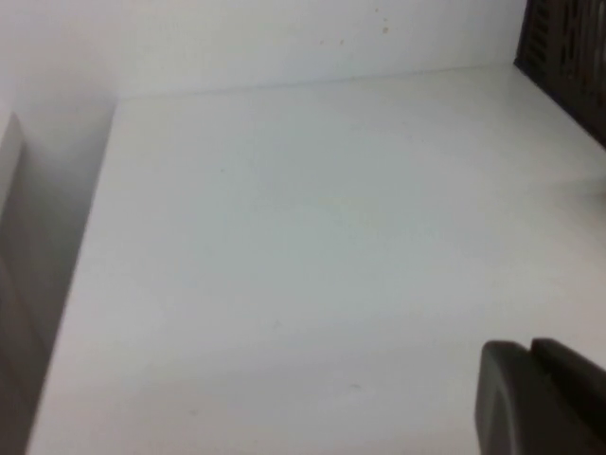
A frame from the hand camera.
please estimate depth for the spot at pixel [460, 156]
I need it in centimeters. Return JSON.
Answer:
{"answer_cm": 44.6}
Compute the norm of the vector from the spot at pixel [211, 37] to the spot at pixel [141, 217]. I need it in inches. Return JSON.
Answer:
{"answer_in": 7.6}
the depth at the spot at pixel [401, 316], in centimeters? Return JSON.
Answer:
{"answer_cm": 32.4}
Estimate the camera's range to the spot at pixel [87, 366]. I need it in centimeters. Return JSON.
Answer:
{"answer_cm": 30.2}
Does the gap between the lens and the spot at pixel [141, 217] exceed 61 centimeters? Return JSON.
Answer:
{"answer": false}
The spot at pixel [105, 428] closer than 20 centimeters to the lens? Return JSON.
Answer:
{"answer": false}
